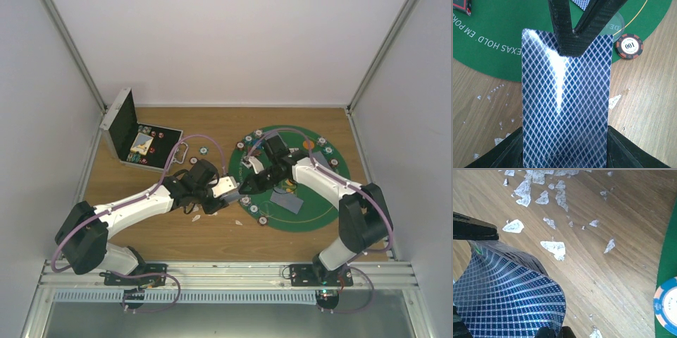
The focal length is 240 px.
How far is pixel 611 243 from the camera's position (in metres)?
0.197

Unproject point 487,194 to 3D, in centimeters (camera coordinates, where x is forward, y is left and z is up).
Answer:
(29.8, 9.9, 7.6)

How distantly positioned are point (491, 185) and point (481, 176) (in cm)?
2.5

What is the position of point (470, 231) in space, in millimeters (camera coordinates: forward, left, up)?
(113, 46, 11)

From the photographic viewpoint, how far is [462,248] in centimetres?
34.4

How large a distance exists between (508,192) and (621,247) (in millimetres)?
153

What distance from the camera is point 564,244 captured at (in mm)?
227

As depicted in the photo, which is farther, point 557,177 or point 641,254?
point 557,177

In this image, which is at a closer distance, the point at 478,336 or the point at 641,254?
the point at 478,336

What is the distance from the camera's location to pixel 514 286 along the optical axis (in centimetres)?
11.7

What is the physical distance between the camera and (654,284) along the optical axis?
0.177 m

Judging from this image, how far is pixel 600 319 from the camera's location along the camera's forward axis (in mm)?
207

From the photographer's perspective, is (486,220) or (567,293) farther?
(486,220)

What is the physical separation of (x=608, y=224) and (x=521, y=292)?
0.362 feet

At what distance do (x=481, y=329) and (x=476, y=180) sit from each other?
0.248 meters

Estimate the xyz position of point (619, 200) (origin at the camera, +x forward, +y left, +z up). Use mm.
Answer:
(191, -43, 42)

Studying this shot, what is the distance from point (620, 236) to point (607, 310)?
0.064 metres

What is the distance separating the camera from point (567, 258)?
0.226 meters

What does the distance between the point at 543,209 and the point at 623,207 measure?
86 mm

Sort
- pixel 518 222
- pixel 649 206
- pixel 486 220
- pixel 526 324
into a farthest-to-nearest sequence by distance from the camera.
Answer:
pixel 486 220, pixel 518 222, pixel 649 206, pixel 526 324

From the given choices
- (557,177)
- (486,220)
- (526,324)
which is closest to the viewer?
(526,324)

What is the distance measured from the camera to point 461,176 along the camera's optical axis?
1.098 ft

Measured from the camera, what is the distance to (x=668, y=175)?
0.549 feet
